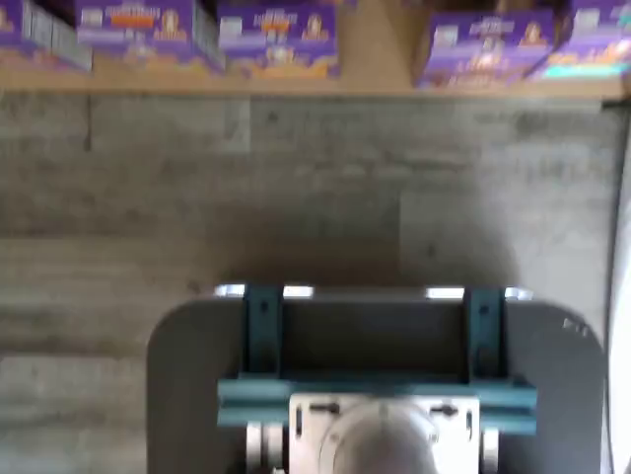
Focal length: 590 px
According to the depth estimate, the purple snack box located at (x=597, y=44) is 686mm from the camera.
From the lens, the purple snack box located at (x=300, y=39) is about 685mm away.
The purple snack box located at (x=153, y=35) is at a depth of 695mm.
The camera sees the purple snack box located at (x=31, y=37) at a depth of 733mm.
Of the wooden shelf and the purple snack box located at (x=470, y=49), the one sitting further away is the wooden shelf.
